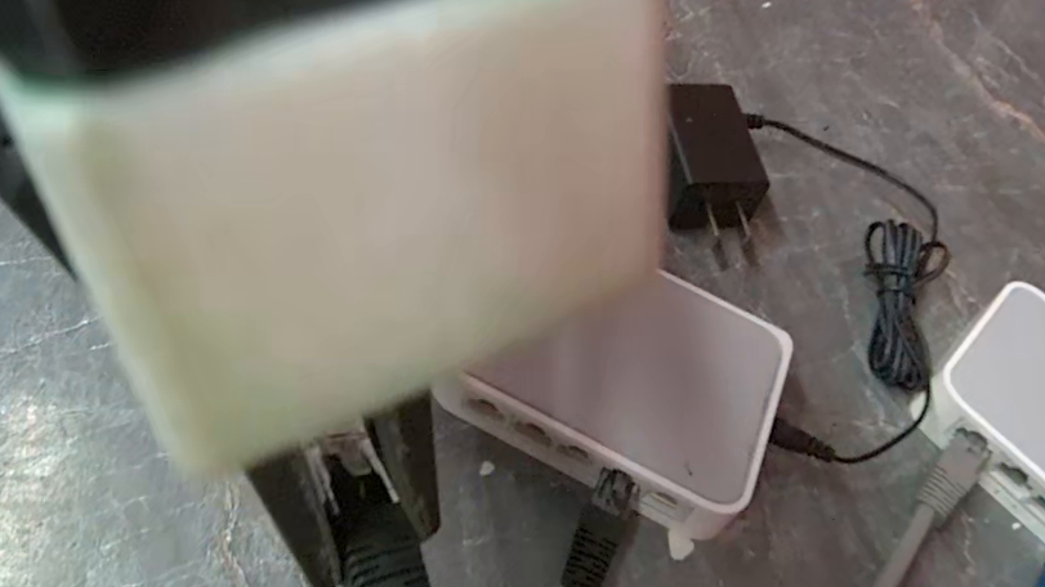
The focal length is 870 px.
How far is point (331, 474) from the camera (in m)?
0.142
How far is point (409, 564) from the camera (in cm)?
13.8
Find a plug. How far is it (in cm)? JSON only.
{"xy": [719, 174], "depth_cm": 32.1}
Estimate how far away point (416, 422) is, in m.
0.134
